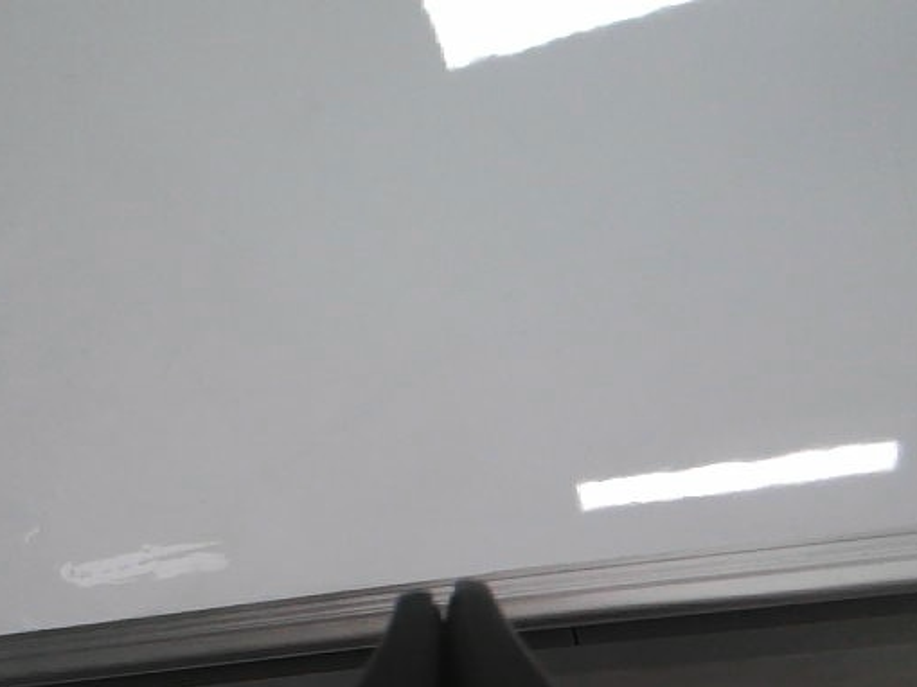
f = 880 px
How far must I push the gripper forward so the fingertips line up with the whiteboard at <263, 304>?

25cm

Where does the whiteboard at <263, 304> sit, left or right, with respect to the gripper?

Left

